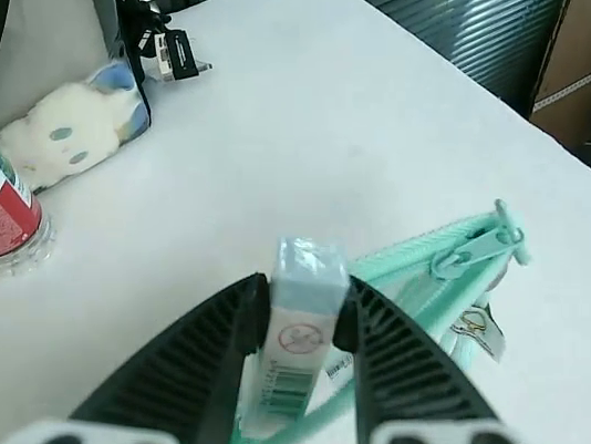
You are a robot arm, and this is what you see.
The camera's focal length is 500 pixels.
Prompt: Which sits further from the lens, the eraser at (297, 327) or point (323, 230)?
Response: point (323, 230)

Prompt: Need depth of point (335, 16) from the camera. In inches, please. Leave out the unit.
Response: 20.9

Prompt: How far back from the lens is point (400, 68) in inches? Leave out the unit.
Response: 19.4

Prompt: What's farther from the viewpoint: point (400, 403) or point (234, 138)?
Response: point (234, 138)

